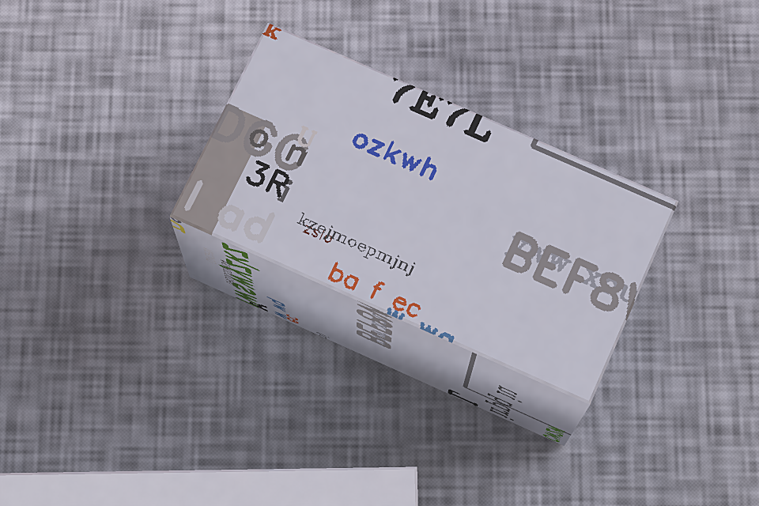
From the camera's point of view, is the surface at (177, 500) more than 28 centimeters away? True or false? True
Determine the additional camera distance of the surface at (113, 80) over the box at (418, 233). 9.1 centimeters
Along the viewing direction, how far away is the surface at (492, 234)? 57.8 centimeters
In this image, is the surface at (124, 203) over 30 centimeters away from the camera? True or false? True
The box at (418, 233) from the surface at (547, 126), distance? 10.7 centimeters
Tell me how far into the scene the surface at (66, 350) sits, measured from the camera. 64.4 centimeters
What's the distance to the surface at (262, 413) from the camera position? 63.9 centimeters
